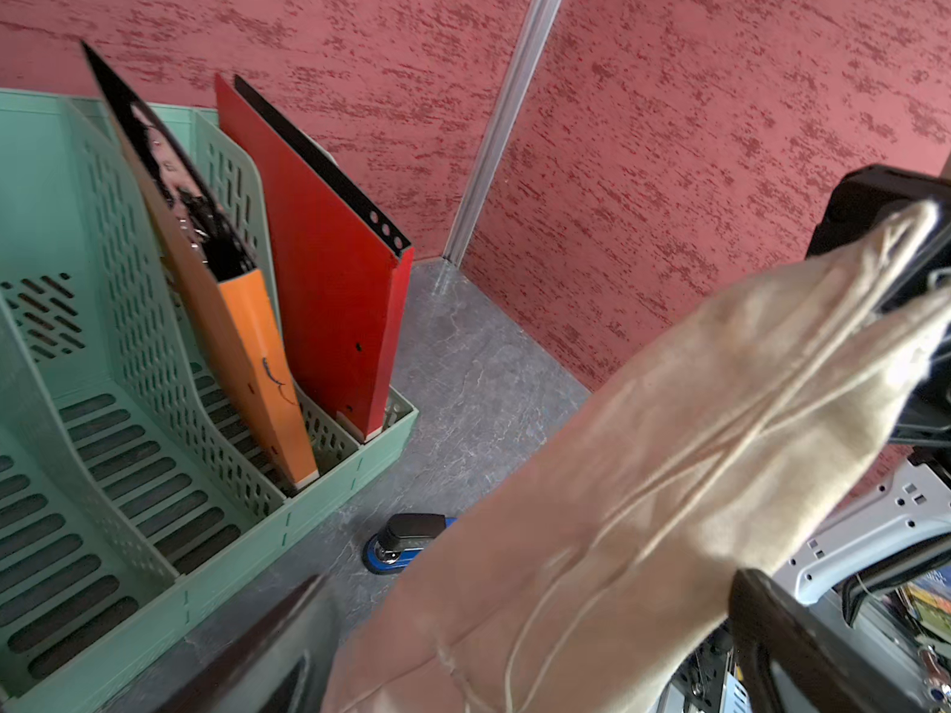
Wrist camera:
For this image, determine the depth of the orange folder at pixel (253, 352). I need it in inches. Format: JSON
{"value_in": 8.9}

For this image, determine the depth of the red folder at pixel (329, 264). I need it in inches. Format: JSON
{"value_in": 12.7}

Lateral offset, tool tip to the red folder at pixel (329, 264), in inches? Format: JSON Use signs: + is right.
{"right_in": -6.4}

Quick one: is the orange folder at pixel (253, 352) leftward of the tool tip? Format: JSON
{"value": true}

